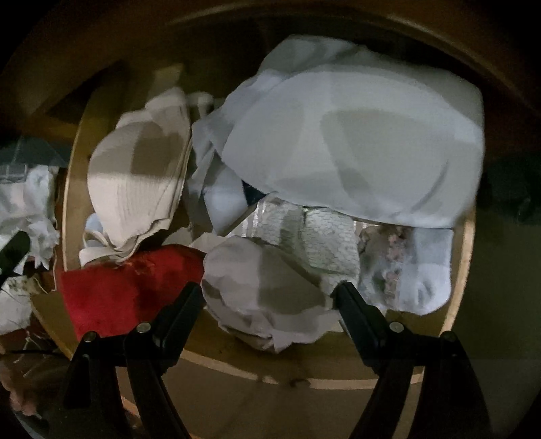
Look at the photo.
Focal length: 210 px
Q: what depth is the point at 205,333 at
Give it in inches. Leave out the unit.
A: 6.1
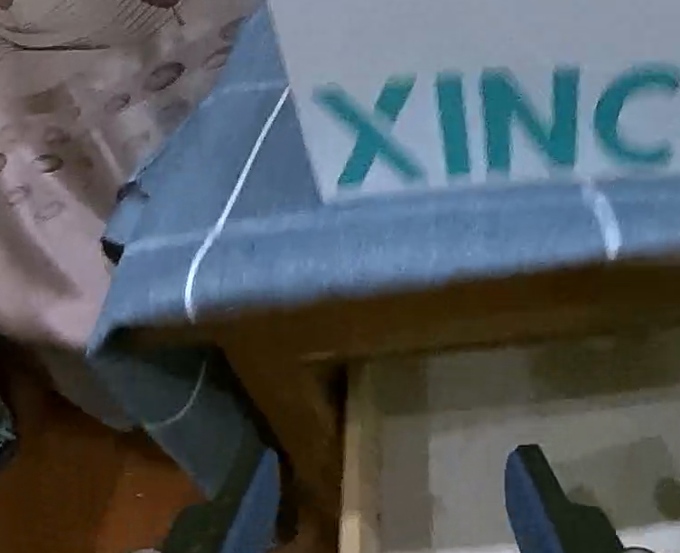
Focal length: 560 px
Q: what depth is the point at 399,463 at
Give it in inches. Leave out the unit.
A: 13.8
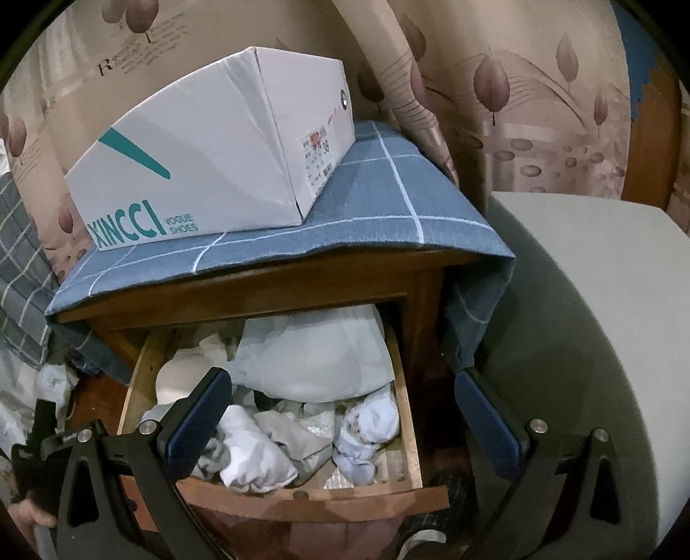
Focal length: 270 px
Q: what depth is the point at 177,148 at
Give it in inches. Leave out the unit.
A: 4.9
